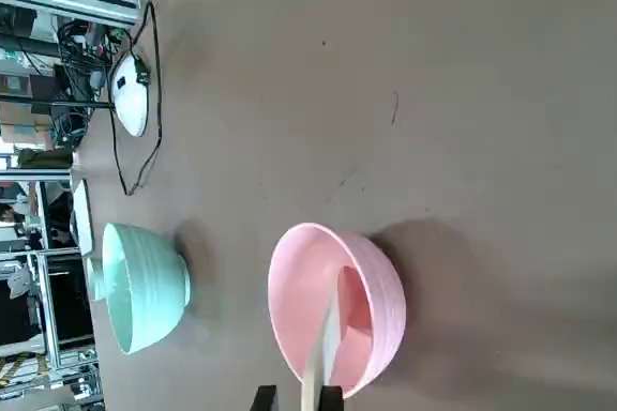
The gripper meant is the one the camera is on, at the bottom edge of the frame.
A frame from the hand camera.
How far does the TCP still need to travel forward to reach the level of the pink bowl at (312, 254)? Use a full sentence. The gripper's remaining advance to be level with the pink bowl at (312, 254) is 165 millimetres.
